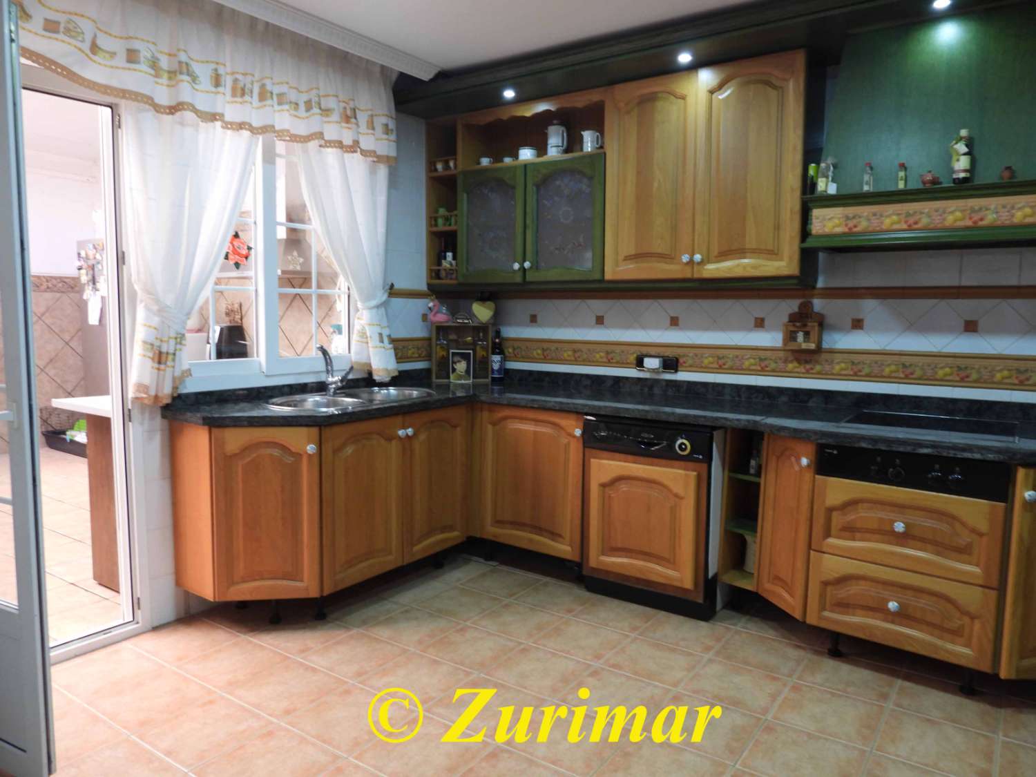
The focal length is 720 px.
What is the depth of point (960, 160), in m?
2.529
